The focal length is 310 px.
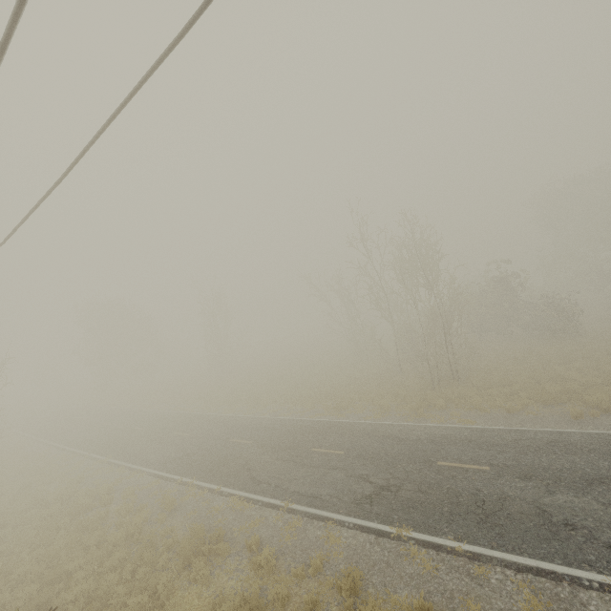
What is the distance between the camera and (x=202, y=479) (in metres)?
14.5

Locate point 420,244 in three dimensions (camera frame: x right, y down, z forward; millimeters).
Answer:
(8867, -4673, 23547)

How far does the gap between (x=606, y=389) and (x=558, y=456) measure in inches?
299

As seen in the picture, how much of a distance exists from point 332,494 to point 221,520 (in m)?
4.30

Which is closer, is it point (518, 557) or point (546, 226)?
point (518, 557)

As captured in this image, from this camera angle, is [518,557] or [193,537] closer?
[518,557]

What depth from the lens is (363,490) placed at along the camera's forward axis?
11.2 metres

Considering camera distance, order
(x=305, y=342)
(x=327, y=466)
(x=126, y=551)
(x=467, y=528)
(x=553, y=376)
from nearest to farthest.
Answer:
(x=467, y=528), (x=126, y=551), (x=327, y=466), (x=553, y=376), (x=305, y=342)

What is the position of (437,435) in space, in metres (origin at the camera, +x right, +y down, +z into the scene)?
(6.09, 6.00, 14.07)

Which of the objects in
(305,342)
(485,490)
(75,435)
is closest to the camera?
(485,490)

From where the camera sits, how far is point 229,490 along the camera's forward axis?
13172mm

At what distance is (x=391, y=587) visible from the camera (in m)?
7.64

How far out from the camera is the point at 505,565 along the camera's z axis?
754 cm

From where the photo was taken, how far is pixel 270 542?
32.6ft

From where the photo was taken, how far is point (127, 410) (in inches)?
1242

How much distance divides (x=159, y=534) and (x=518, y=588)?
11.2 meters

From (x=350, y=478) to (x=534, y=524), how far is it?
231 inches

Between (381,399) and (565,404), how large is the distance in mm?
9582

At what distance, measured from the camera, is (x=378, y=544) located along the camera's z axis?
898 centimetres

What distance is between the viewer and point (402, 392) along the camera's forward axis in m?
20.8

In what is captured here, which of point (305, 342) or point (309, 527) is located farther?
point (305, 342)
